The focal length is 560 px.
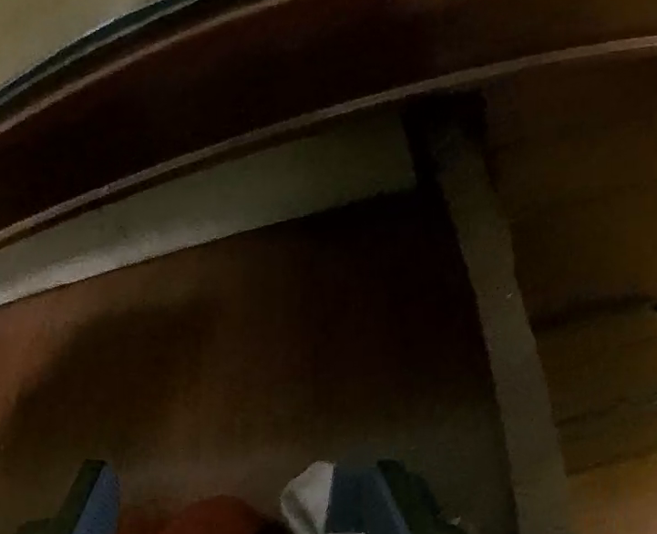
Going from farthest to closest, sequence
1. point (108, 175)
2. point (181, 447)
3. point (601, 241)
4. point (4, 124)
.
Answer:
point (601, 241)
point (181, 447)
point (108, 175)
point (4, 124)

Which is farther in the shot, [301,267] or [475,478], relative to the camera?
[301,267]

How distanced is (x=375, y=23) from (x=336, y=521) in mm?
147

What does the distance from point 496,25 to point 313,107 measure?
6.2 centimetres

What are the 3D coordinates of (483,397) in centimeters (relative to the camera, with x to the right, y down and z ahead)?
(6.1, 4.9, 20.8)

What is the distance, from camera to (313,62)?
15.4 centimetres

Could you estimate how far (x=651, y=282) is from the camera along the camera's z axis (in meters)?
0.33

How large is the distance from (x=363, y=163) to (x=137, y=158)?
11.7 cm

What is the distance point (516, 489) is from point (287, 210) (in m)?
0.20

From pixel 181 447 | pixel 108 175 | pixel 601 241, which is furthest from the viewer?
pixel 601 241

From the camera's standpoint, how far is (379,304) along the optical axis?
25.0cm

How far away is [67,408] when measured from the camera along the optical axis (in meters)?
0.27

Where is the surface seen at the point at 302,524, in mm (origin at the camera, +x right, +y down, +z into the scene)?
(-6, 84, 170)

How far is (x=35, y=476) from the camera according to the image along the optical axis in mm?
247

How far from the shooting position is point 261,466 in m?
0.22

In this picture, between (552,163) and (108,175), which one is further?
(552,163)

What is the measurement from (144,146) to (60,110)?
3.2 centimetres

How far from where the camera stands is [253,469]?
0.22 metres

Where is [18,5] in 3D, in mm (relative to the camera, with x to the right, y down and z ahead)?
(-86, -80, 134)

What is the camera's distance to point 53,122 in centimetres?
15.2

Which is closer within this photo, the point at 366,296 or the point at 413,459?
the point at 413,459

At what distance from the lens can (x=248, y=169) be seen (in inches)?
10.43

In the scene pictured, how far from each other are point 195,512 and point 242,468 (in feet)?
0.14
